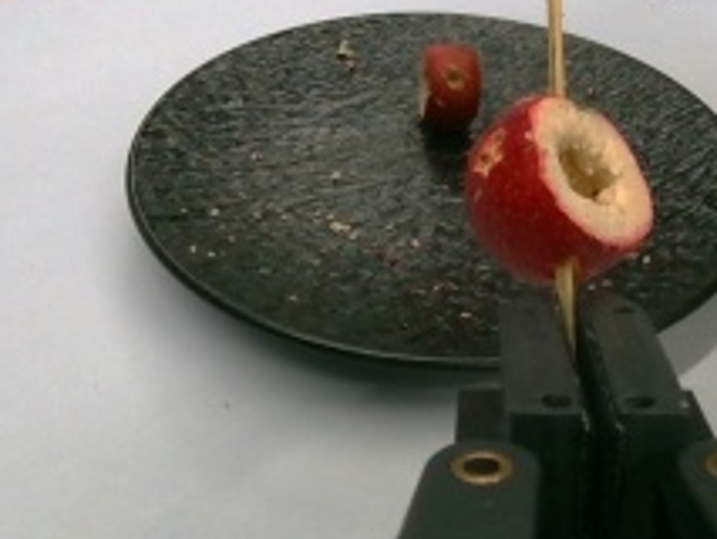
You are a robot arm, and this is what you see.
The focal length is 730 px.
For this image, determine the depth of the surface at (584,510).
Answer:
7.8 centimetres
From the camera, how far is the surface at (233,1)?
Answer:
39.3 centimetres
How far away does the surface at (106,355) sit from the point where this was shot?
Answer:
21.5 centimetres
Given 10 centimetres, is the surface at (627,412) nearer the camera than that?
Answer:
Yes
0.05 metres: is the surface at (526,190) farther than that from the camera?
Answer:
Yes
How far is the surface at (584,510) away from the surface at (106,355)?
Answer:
16.6 centimetres
